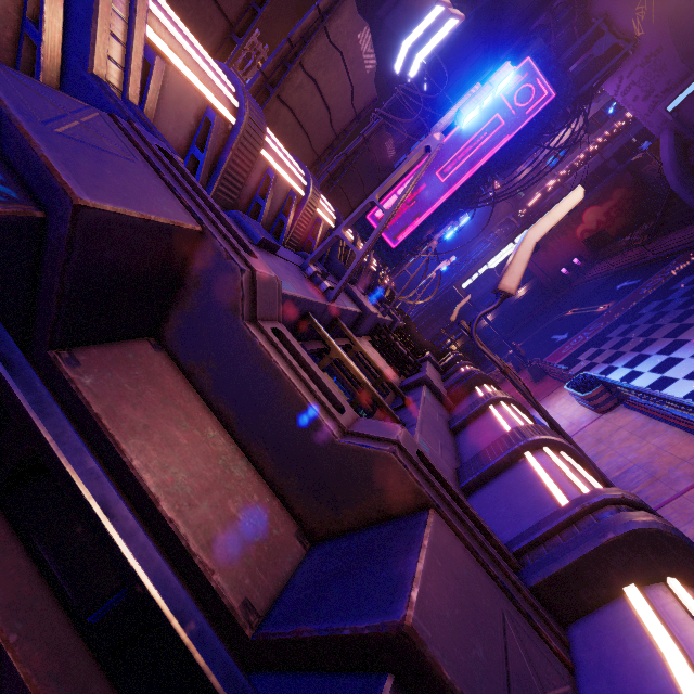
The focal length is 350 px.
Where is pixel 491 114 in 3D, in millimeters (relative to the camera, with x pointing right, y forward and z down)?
(8331, 19969, -13385)

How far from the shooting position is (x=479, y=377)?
6.18 meters

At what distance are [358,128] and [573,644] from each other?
8910 cm

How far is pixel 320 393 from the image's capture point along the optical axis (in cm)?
159

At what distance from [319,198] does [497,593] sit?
5405 mm

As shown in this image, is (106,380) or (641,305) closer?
(106,380)

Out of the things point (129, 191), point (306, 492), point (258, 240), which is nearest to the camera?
point (129, 191)

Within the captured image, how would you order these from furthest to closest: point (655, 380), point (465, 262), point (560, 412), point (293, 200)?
1. point (465, 262)
2. point (560, 412)
3. point (655, 380)
4. point (293, 200)

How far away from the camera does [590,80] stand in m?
19.5

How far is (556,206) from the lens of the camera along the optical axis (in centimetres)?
379

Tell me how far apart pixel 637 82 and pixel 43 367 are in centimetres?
3101

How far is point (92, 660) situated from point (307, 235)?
570cm

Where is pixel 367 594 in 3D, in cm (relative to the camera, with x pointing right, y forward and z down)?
(6, 104, 74)

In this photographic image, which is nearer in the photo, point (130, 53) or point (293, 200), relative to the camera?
point (130, 53)

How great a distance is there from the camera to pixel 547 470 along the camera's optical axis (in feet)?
8.11

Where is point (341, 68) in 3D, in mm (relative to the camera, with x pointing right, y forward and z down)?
(-155, 9000, -7214)

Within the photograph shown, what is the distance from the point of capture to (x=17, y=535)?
1005 mm

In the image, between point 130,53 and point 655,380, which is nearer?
point 130,53

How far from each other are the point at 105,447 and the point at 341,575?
938 millimetres

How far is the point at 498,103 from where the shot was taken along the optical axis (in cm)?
1981

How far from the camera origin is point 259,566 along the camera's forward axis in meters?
1.28

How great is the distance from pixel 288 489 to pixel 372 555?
0.48 meters

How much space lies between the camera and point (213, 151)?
3.10 meters
